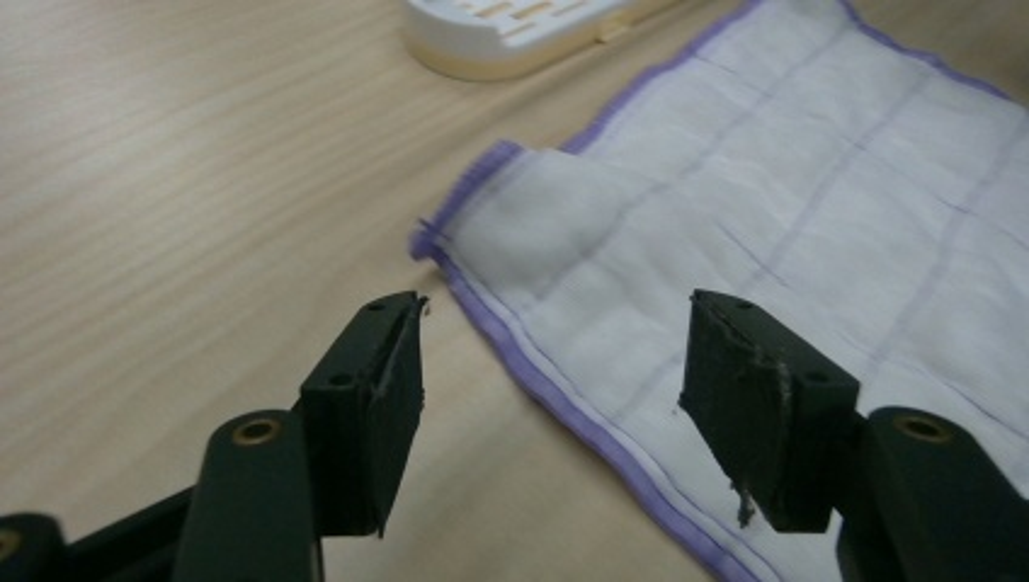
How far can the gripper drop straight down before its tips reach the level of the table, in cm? 4.5
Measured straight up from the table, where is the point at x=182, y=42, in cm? 0.0
